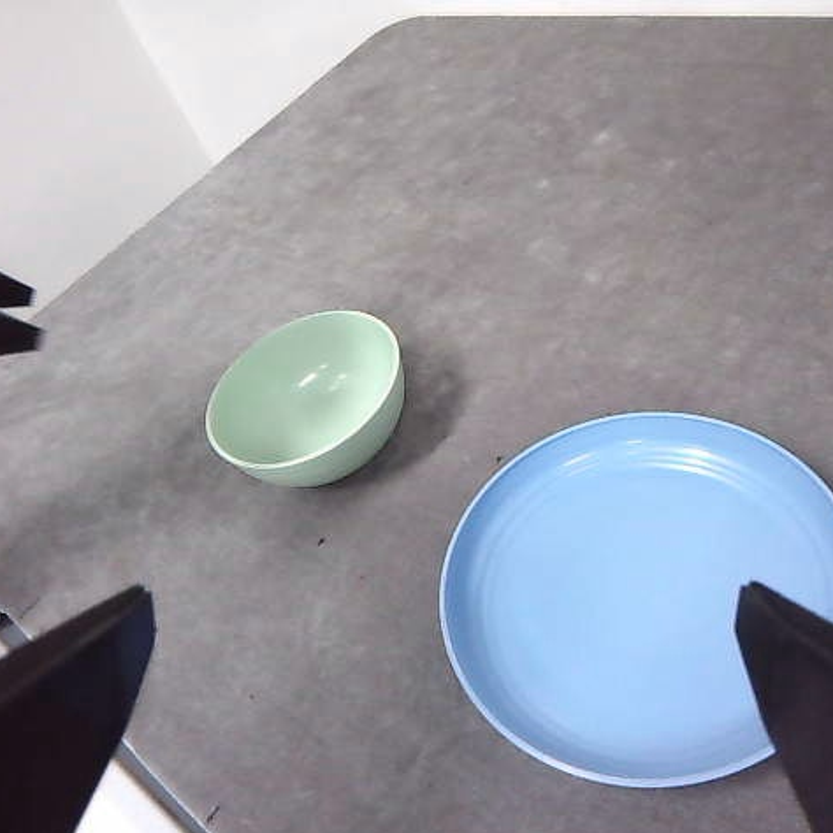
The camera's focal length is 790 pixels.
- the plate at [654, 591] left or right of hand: Right
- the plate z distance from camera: 40.0 centimeters
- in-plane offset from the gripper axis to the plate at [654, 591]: Right 10.5 centimeters, down 15.3 centimeters
